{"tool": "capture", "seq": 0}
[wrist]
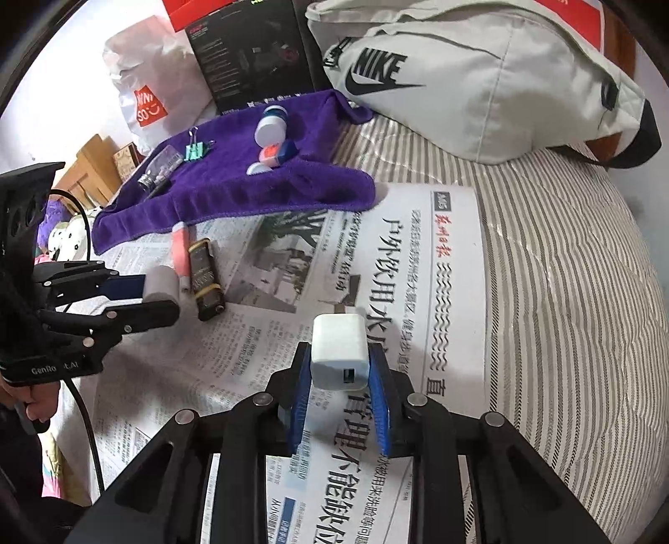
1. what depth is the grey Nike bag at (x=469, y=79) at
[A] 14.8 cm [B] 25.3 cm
[A]
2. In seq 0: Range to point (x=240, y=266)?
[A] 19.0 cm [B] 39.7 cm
[A]
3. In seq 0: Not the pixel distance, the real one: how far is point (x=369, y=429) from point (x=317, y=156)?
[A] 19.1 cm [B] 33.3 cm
[A]
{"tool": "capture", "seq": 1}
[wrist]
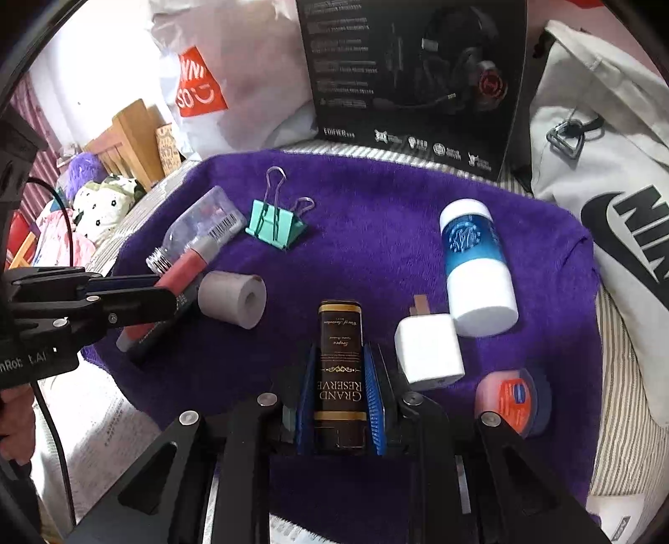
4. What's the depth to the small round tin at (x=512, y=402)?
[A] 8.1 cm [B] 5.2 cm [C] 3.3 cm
[A]
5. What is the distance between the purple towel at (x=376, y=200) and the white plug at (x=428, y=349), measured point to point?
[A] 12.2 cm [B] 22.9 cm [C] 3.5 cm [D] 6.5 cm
[A]
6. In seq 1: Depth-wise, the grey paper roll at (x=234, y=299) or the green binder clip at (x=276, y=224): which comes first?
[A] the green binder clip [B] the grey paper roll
[B]
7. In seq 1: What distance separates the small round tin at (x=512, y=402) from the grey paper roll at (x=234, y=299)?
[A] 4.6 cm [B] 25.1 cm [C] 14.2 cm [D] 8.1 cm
[C]
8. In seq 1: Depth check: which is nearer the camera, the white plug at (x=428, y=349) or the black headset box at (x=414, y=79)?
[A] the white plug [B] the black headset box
[A]
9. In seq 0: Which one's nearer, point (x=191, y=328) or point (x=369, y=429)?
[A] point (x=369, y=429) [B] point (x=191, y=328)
[A]
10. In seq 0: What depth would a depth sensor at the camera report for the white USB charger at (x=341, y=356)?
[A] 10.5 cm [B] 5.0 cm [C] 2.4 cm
[A]
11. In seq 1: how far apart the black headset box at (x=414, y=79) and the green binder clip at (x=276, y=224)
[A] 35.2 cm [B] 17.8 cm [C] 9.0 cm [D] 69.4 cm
[B]
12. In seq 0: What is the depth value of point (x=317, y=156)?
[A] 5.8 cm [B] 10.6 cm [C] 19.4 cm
[C]
